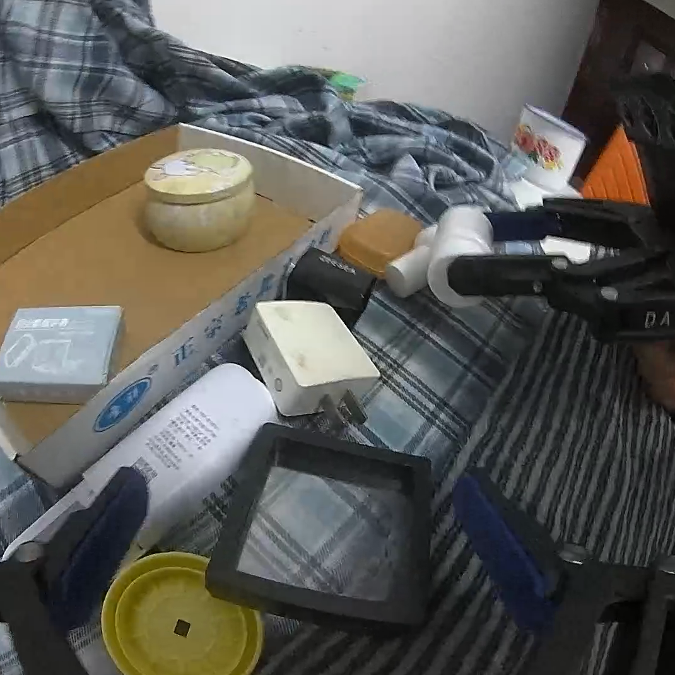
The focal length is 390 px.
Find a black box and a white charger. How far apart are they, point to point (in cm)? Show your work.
Black box: pixel (334, 279), depth: about 18.9 cm
White charger: pixel (311, 358), depth: about 15.7 cm
Offset across the image: about 4.1 cm
Depth offset = 18.9 - 15.7 = 3.2 cm
Distance = sqrt(offset across the image^2 + depth offset^2) = sqrt(4.1^2 + 3.2^2) = 5.2 cm
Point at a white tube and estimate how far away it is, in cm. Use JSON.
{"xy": [188, 446], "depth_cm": 14.1}
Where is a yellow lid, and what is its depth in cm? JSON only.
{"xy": [182, 629], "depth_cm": 10.8}
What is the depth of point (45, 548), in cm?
6.3
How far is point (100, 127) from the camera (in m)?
0.249
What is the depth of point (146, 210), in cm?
21.6
